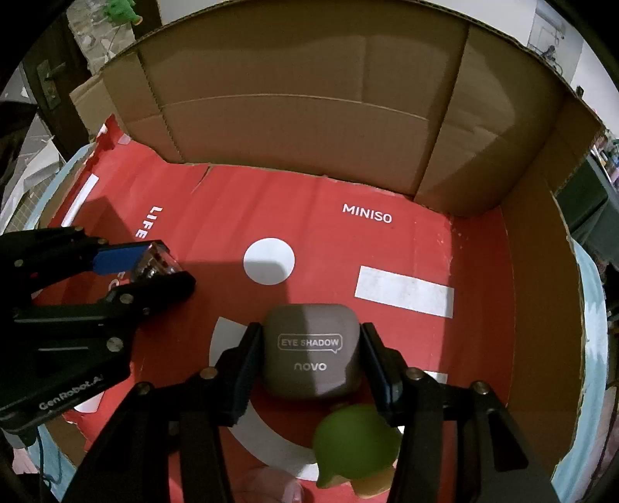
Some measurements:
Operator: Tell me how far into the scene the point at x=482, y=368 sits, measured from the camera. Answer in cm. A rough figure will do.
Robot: Roughly 10 centimetres from the viewpoint.
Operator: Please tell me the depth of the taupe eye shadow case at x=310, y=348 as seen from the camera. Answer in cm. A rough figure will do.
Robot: It's roughly 10 centimetres from the lens.
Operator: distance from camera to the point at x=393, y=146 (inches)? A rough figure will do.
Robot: About 5 inches.
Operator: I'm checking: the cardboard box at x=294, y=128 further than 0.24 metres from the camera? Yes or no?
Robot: No.
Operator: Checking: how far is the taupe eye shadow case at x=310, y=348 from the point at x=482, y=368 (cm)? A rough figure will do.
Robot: Estimated: 10 centimetres.
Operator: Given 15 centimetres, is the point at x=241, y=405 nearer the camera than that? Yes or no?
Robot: Yes.
